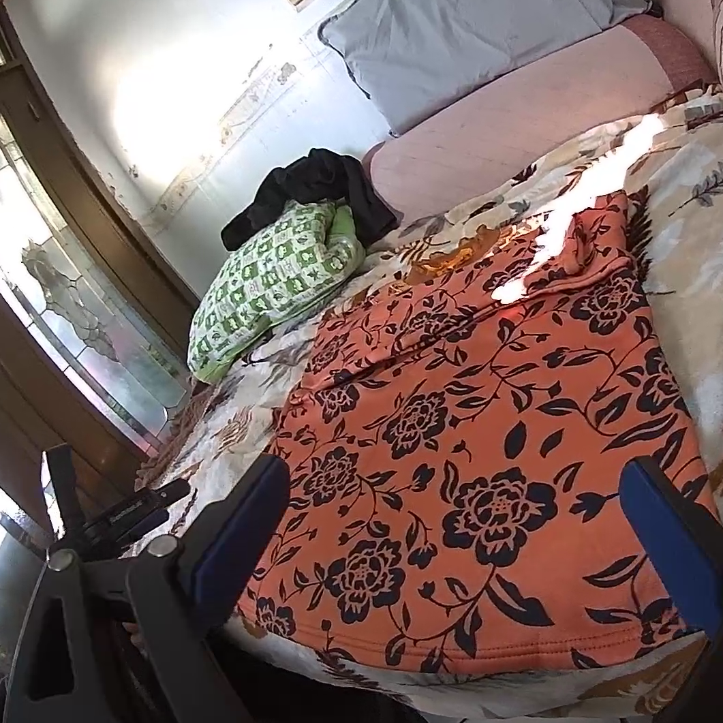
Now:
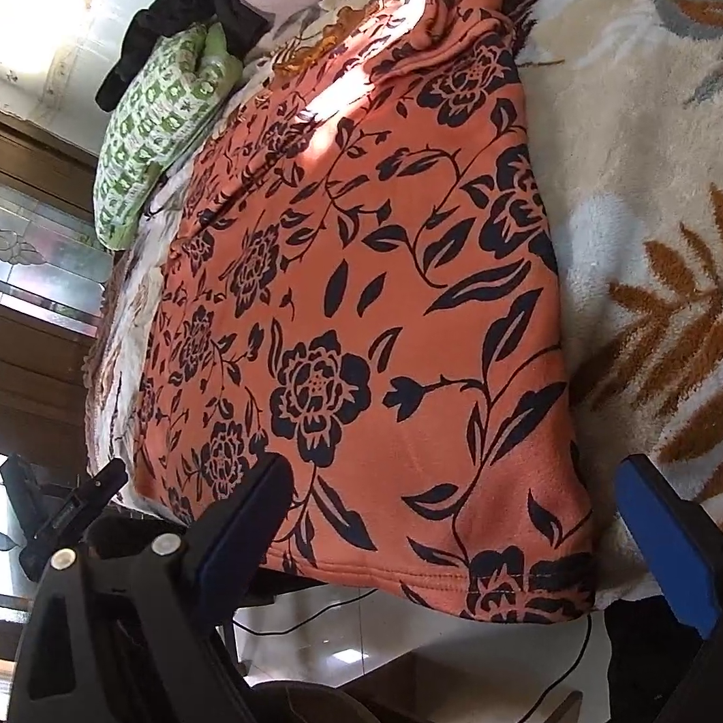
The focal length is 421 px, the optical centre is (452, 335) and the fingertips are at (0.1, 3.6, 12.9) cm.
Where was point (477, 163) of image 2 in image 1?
[629, 358]
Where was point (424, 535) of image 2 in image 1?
[601, 602]
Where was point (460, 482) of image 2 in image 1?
[638, 552]
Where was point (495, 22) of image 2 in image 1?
[627, 259]
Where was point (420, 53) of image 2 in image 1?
[568, 277]
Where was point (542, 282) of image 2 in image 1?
[685, 424]
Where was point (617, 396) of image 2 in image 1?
out of view
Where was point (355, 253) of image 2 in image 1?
[531, 417]
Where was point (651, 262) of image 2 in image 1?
out of view
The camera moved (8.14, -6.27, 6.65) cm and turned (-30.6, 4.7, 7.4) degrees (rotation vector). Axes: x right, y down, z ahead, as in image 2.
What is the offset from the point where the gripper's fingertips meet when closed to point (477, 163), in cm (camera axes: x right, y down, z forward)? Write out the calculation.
In image 1: (629, 358)
Lens distortion: too large to triangulate
Depth: about 18.5 cm
Right of the camera: about 1.2 cm
Down from the camera: about -8.1 cm
Offset = (right, down, depth) - fingertips = (1.2, -8.1, 18.5) - (0.1, 3.6, 12.9) = (1.1, -11.7, 5.6) cm
Would closing now pinch that exact spot? no
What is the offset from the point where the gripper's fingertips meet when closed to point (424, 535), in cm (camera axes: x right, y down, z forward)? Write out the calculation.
In image 1: (601, 602)
Lens distortion: too large to triangulate
Depth: about 15.5 cm
Right of the camera: about -1.1 cm
Down from the camera: about 8.0 cm
Offset = (right, down, depth) - fingertips = (-1.1, 8.0, 15.5) - (0.1, 3.6, 12.9) = (-1.2, 4.4, 2.6) cm
Would closing now pinch that exact spot? no
